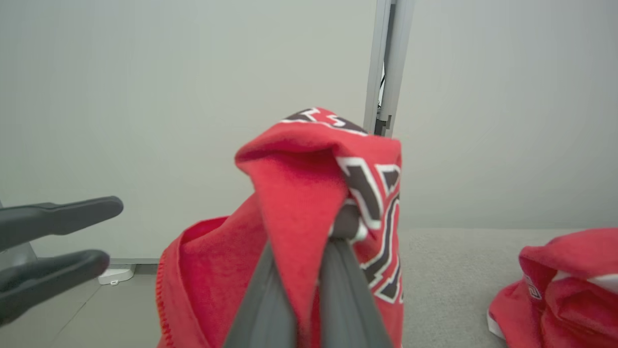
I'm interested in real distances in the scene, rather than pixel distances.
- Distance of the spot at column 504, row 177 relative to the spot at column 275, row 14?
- Approximately 71.8 cm
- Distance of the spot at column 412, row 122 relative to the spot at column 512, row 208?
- Approximately 44.1 cm
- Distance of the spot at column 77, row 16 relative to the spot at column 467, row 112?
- Approximately 87.6 cm
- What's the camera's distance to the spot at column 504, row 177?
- Approximately 67.1 cm
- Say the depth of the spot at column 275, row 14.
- Approximately 49.4 cm
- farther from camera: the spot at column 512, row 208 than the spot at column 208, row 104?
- Yes
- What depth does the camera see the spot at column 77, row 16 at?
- Approximately 47.0 cm
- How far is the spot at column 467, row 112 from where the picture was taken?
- Approximately 59.3 cm
